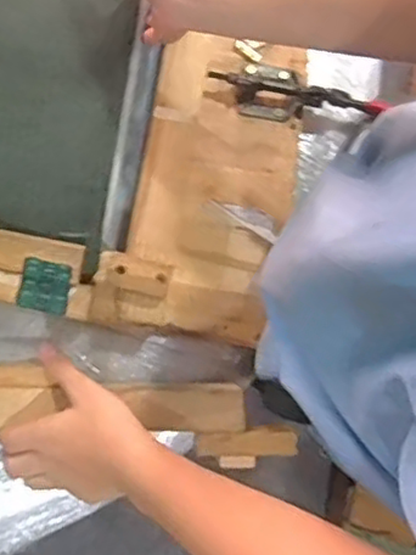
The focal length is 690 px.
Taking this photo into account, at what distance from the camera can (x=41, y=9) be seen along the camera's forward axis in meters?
0.633

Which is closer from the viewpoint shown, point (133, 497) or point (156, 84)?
point (133, 497)

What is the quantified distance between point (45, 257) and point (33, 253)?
0.013m

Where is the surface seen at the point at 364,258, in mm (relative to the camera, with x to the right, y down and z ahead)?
(77, -12, 373)

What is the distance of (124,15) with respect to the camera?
2.139 feet

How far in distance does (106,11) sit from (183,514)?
0.446 m

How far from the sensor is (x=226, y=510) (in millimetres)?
546

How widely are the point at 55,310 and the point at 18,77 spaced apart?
0.745 ft

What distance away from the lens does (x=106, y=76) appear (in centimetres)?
65.5

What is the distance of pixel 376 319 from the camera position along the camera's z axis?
15.39 inches

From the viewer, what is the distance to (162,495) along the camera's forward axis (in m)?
0.565

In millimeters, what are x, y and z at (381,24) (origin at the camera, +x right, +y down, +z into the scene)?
(112, -163, 444)

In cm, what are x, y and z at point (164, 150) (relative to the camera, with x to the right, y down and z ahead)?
(-4.3, -12.7, 68.4)

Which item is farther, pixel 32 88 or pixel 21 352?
pixel 21 352

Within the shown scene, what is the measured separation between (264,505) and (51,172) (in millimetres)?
332

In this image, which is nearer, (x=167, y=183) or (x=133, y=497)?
(x=133, y=497)

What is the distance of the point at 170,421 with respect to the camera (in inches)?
26.72

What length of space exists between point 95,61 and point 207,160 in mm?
152

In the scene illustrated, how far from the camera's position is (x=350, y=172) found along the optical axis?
514 mm

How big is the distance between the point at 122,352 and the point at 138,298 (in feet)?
0.270

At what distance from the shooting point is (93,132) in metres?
0.645
